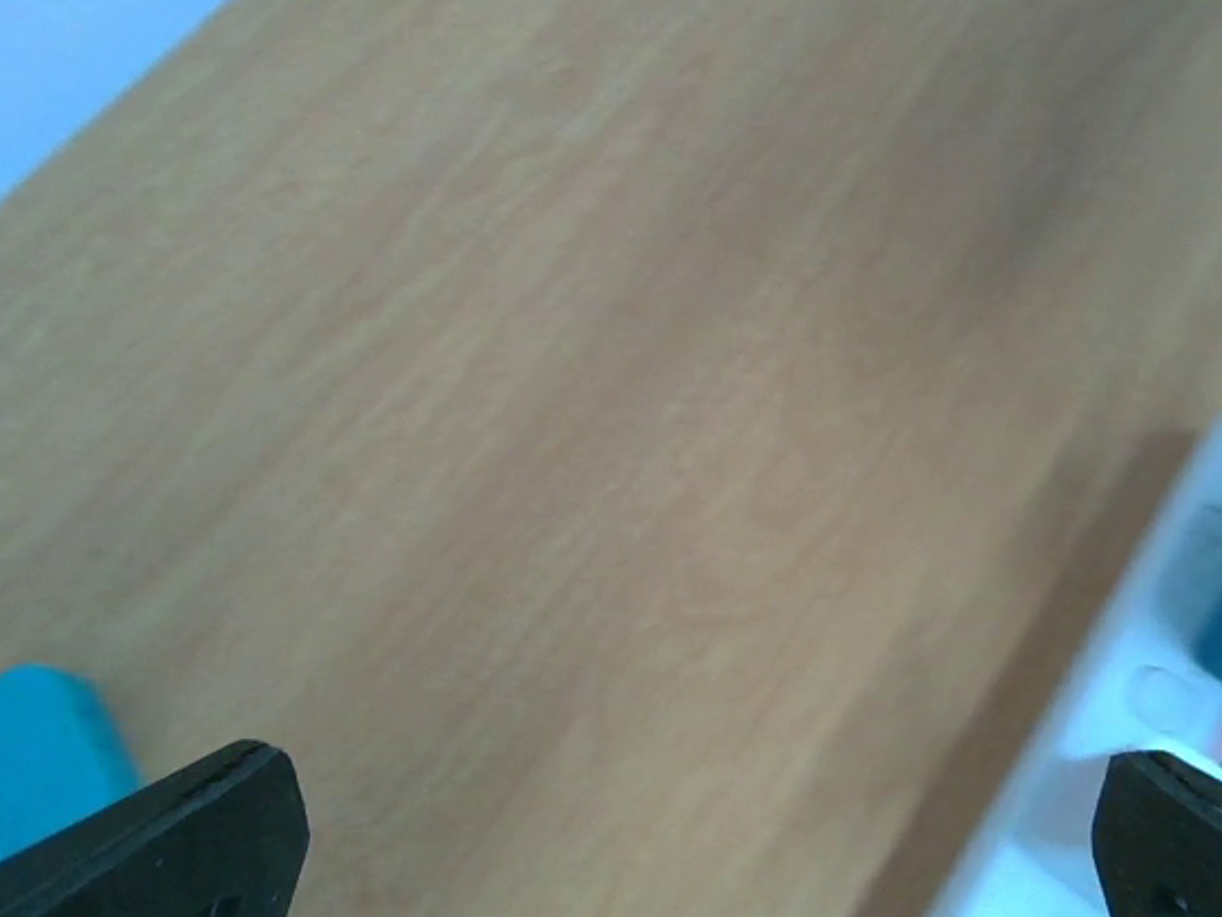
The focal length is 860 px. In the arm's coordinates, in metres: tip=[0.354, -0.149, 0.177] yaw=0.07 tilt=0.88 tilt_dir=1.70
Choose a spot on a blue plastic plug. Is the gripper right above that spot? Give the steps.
Blue plastic plug: at (64, 759)
Going straight down, the gripper lands at: (747, 849)
Offset right in the picture ≈ -0.204 m
Offset up in the picture ≈ 0.021 m
Picture right, in the arm's axes = (cos(yaw), sin(yaw)) = (cos(0.07), sin(0.07)) = (0.998, 0.070)
Picture up, in the arm's axes = (-sin(yaw), cos(yaw)) = (-0.070, 0.998)
Move = offset right × picture right + offset up × picture up = -0.204 × (0.998, 0.070) + 0.021 × (-0.070, 0.998) = (-0.205, 0.007) m
Goal = tip + move = (0.354, -0.149) + (-0.205, 0.007) = (0.149, -0.142) m
Length of the move = √((-0.205)² + 0.007²) = 0.205 m
Lined up (within 0.02 m)? 0.205 ≥ 0.02, so no
